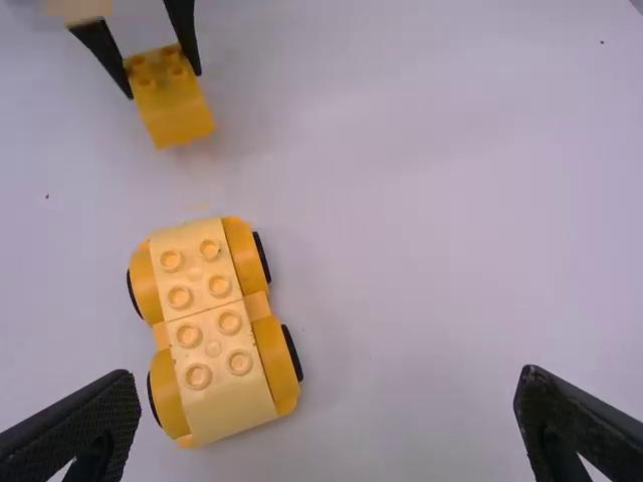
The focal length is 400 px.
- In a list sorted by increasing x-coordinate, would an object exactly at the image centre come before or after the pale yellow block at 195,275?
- After.
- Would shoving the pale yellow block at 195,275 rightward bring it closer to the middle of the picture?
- Yes.
